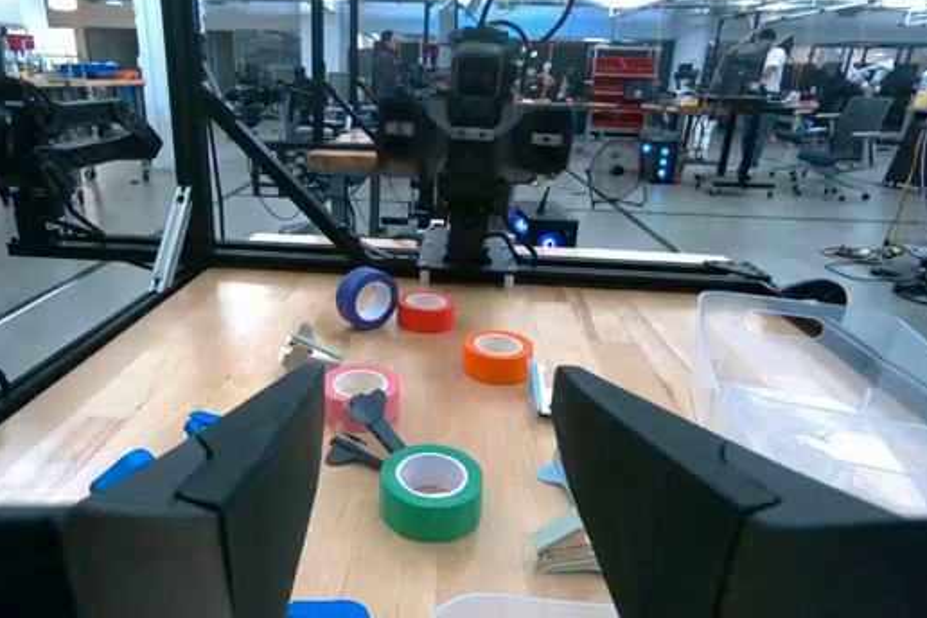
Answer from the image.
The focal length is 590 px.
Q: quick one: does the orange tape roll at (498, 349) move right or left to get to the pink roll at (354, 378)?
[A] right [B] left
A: B
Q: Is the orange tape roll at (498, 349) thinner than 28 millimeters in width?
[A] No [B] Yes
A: A
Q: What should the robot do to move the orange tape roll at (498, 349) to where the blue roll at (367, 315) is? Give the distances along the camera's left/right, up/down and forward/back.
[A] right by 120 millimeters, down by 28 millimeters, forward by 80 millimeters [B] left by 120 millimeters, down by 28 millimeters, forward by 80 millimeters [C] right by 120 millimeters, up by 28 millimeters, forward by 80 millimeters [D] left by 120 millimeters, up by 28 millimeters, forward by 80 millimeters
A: D
